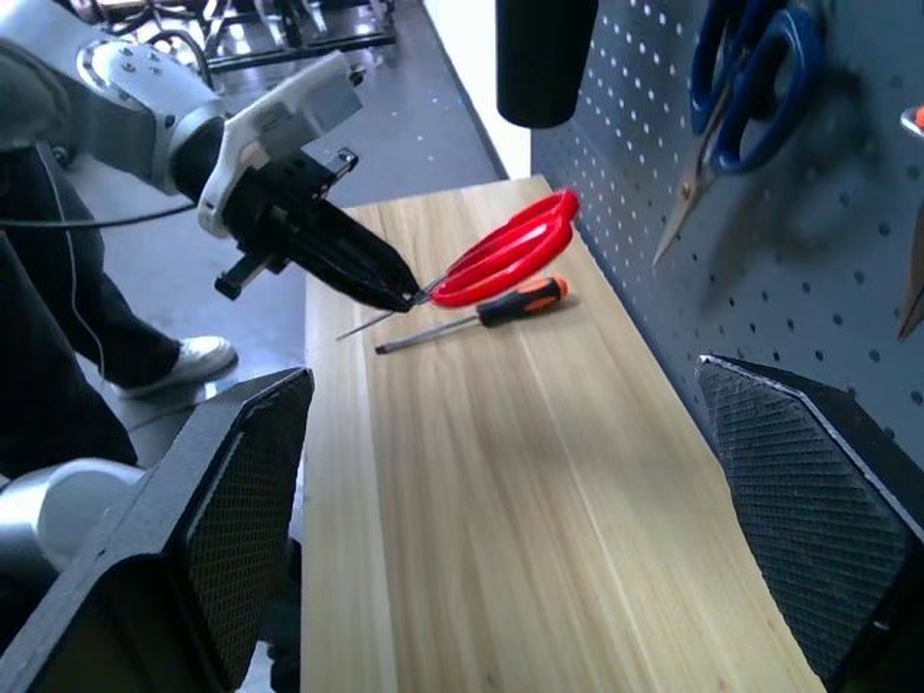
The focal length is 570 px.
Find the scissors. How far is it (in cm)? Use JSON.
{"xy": [517, 249], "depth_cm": 27.7}
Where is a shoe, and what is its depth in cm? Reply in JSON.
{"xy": [204, 354], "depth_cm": 139.9}
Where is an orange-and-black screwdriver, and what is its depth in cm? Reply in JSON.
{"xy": [537, 295], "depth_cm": 51.2}
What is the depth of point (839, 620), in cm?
6.7
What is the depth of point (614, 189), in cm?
49.8
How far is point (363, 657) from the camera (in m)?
0.326
